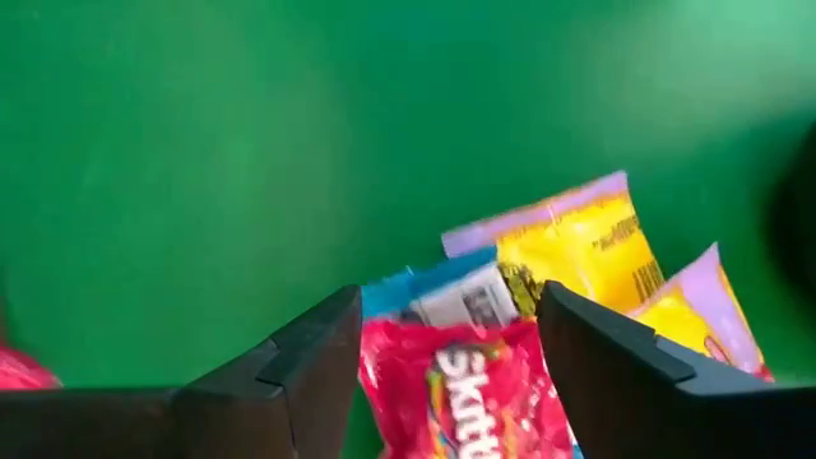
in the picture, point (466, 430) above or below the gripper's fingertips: below
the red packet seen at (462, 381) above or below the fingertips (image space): below
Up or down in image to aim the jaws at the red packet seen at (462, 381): down
